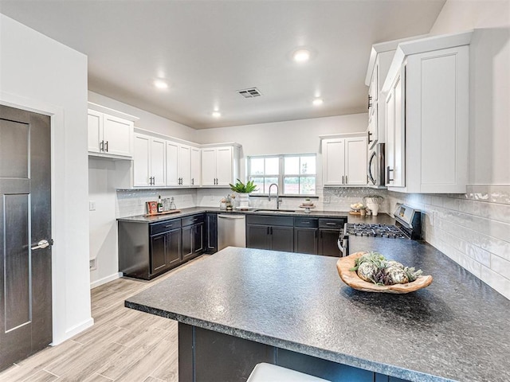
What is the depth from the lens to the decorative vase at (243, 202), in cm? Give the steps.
Edges: (243, 192), (243, 209)
Physical span across the view: about 34.6 cm
Span in pixels = 209 - 192 = 17 px
Focal length: about 250 px
Distance from the camera = focal length * physical span / span in pixels = 250 * 34.6 / 17 = 508.8 cm
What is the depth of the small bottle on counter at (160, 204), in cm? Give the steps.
Edges: (160, 194), (160, 212)
Physical span across the view: about 32.3 cm
Span in pixels = 212 - 194 = 18 px
Distance from the camera = focal length * physical span / span in pixels = 250 * 32.3 / 18 = 448.6 cm
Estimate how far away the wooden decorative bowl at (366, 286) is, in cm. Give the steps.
Edges: (339, 258), (425, 287)
Physical span across the view: about 37.6 cm
Span in pixels = sqrt((425 - 339)^2 + (287 - 258)^2) = 91 px
Distance from the camera = focal length * physical span / span in pixels = 250 * 37.6 / 91 = 103.3 cm
